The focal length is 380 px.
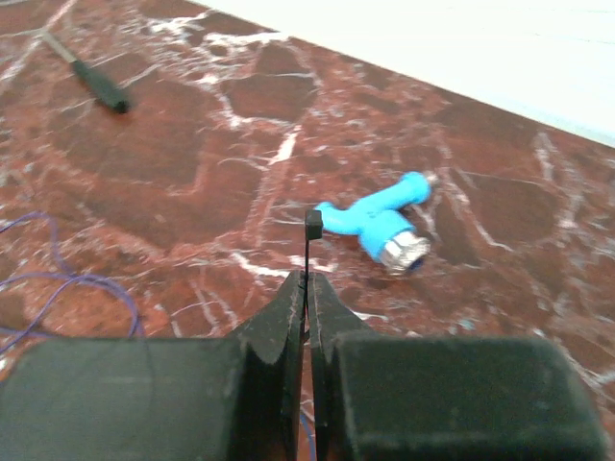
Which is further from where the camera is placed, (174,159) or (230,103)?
(230,103)

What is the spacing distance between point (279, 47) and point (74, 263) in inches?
11.75

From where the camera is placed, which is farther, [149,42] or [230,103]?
[149,42]

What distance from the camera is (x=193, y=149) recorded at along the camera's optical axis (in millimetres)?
334

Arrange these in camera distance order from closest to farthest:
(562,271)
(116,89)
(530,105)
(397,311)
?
(397,311) < (562,271) < (116,89) < (530,105)

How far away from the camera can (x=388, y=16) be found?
1.306ft

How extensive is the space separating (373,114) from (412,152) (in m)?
0.057

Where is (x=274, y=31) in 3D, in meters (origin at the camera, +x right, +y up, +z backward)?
(-0.040, 0.229, -0.424)

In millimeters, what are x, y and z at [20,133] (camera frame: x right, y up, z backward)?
(-251, 86, -324)

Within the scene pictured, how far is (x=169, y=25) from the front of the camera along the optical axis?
1.351 feet

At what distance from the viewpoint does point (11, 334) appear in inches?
9.70

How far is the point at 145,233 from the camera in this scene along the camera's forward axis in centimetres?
29.0

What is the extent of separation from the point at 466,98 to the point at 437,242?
0.185 meters

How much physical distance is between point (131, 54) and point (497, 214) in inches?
15.39

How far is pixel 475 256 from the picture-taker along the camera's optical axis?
30.7cm

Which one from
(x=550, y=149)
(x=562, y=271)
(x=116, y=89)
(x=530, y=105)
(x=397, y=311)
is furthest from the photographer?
(x=530, y=105)

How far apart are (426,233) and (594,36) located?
24.8 cm

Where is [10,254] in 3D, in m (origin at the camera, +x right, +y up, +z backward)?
(-0.219, -0.015, -0.272)

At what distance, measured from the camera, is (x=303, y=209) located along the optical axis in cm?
31.4

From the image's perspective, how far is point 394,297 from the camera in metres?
0.284

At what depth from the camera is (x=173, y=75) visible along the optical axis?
1.233ft

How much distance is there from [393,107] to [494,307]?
0.216 metres

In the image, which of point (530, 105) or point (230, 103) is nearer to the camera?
point (230, 103)
